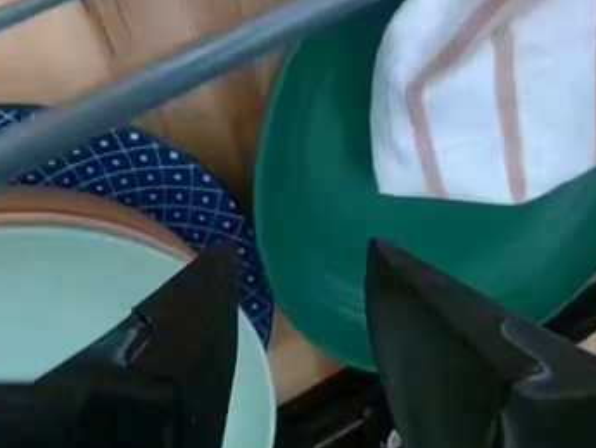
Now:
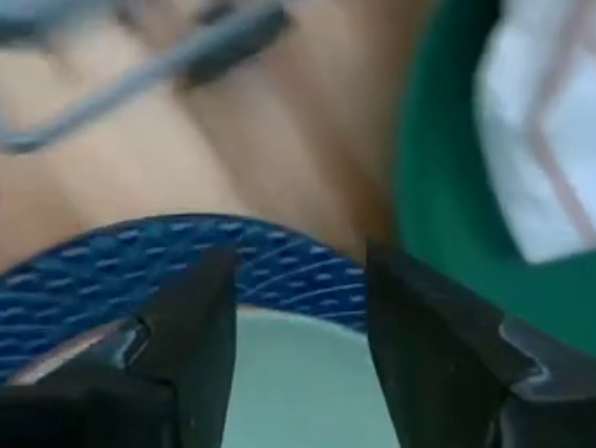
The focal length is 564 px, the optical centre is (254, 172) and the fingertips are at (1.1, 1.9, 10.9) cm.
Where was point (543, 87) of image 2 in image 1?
[439, 57]
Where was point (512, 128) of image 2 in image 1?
[396, 84]
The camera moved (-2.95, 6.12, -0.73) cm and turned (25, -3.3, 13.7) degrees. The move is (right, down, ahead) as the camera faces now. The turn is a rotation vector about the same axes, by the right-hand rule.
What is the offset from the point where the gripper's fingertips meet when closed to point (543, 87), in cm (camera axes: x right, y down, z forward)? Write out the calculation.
Match in image 1: (439, 57)
Lens distortion: small
With the camera's turn undone = (439, 57) rotated by (-25, 3.3, -13.7) degrees = (471, 259)
Parallax in y = 259 - 87 = 172 px
Pixels from centre = 259 - 172 = 87 px
Depth = (focal length · move down - pixels from centre · move ahead) / parallax = (564 · 6.12 - 87 · (-0.73)) / 172 = (3451.68 - (-63.51)) / 172 = 3515.19 / 172 = 20.4 cm
Right of the camera = (x - centre x) · depth / focal length = (543 - 254) · 20.4 / 564 = 10.5 cm
Down from the camera = (y - centre y) · depth / focal length = (87 - 172) · 20.4 / 564 = -3.1 cm
Offset = (right, down, depth) - fingertips = (10.5, -3.1, 20.4) - (1.1, 1.9, 10.9) = (9.4, -5.0, 9.5) cm
Between the fingers? no
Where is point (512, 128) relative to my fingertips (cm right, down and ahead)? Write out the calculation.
Match in image 1: (396, 84)
Lens distortion: small
With the camera's turn undone = (396, 84) rotated by (-25, 3.3, -13.7) degrees = (438, 296)
Parallax in y = 296 - 128 = 168 px
Pixels from centre = 296 - 172 = 124 px
Depth = (focal length · move down - pixels from centre · move ahead) / parallax = (564 · 6.12 - 124 · (-0.73)) / 168 = (3451.68 - (-90.52)) / 168 = 3542.2 / 168 = 21.1 cm
Right of the camera = (x - centre x) · depth / focal length = (512 - 254) · 21.1 / 564 = 9.7 cm
Down from the camera = (y - centre y) · depth / focal length = (128 - 172) · 21.1 / 564 = -1.6 cm
Offset = (right, down, depth) - fingertips = (9.7, -1.6, 21.1) - (1.1, 1.9, 10.9) = (8.6, -3.5, 10.2) cm
Between the fingers? no
